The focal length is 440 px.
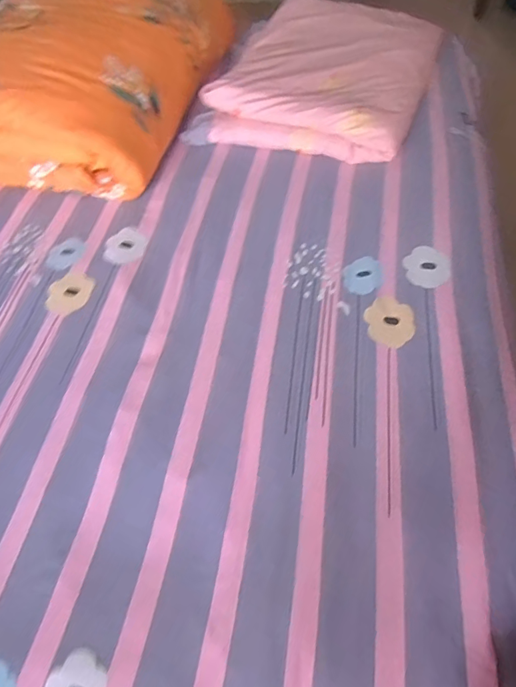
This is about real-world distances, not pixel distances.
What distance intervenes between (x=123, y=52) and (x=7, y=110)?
252mm

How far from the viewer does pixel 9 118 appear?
0.795m

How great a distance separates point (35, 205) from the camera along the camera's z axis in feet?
3.107

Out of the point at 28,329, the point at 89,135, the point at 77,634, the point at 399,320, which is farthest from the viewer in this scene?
the point at 28,329

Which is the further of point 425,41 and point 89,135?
point 425,41

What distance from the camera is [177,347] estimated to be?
0.718 meters

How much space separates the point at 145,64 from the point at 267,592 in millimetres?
949

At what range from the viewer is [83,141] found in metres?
0.805

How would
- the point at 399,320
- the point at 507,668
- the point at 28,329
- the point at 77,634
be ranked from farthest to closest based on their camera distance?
1. the point at 28,329
2. the point at 399,320
3. the point at 77,634
4. the point at 507,668

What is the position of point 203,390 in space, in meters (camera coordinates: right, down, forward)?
(-0.080, 0.066, 0.685)

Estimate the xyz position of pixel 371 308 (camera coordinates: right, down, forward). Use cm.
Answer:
(18.8, -6.2, 70.1)

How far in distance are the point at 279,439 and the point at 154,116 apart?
2.279 feet

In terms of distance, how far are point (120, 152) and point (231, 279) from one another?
0.349 m

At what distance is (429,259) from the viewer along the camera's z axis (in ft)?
2.410

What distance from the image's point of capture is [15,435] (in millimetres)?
717

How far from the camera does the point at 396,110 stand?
0.860 m

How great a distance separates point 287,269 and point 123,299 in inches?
11.39

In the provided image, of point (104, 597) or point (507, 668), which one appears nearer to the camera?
point (507, 668)

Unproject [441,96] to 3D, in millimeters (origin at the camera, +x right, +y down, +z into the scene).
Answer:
(429, -580, 941)

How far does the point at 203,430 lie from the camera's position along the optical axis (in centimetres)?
65.4

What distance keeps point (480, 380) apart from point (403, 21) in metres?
0.931

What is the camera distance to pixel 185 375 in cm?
71.1

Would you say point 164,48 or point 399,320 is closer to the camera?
point 399,320
